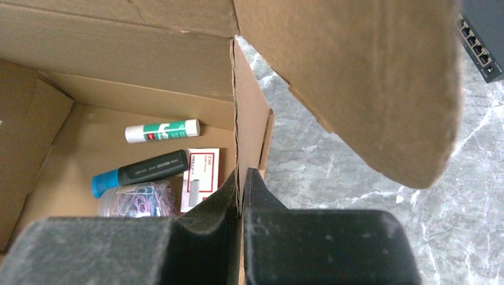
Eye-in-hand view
Suppose a hand presses on the camera-view left side of the blue cap at pixel <106, 181> and shoves it sideways; will the blue cap at pixel <106, 181> go toward the gripper or away from the gripper?
Answer:
toward the gripper
Would the blue cap at pixel <106, 181> have a bigger row number than the green-and-white glue stick at pixel <156, 132> in an image array where row 0 is the top?
Answer:
yes
